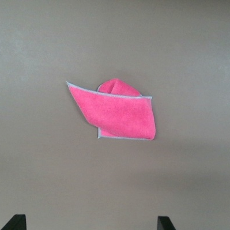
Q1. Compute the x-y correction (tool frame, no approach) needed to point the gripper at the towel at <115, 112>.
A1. Shift it 3.0 cm right and 7.9 cm up.

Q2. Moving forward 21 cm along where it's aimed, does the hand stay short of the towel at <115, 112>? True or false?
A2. true

